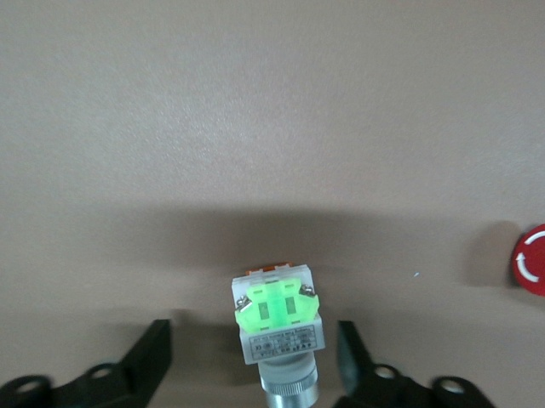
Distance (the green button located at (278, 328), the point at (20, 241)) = 5.3 inches
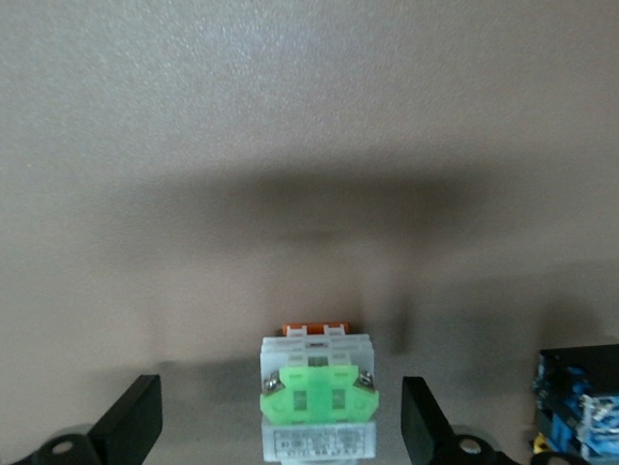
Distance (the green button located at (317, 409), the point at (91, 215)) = 3.9 inches
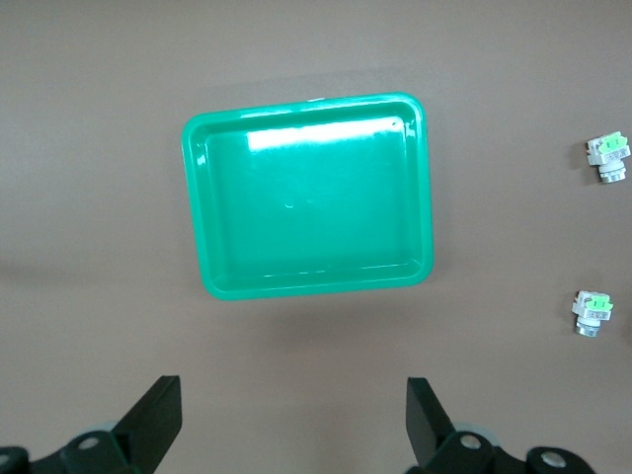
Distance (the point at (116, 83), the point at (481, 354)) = 26.7 inches
